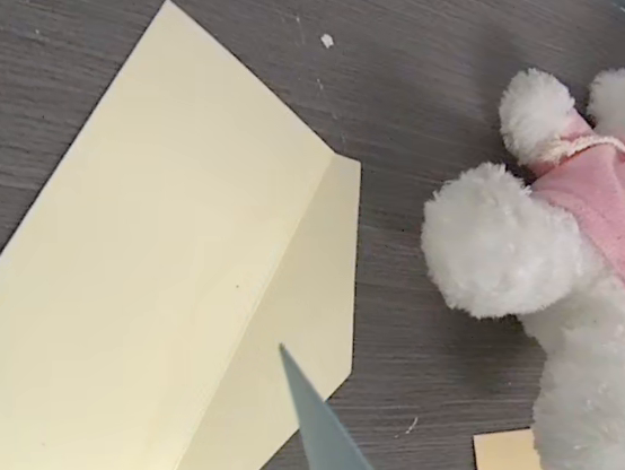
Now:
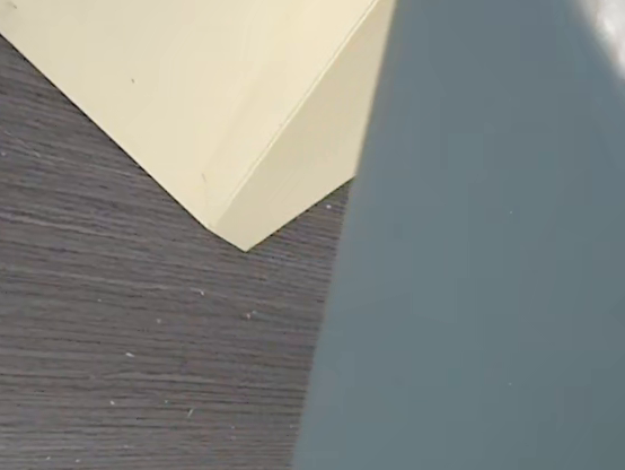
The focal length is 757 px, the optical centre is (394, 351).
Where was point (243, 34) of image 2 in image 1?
[140, 371]
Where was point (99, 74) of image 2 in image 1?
[13, 446]
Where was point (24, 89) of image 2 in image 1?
out of view
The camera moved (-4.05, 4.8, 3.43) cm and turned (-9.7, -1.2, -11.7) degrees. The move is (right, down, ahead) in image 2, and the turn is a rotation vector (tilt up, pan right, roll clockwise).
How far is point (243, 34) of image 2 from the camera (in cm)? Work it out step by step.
Same point in image 1: (140, 371)
Lens distortion: small, but non-square pixels can throw off triangulation
Depth ≈ 30.5 cm
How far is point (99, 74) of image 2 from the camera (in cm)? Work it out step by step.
Same point in image 1: (13, 446)
Lens distortion: small, but non-square pixels can throw off triangulation
Depth ≈ 27.8 cm
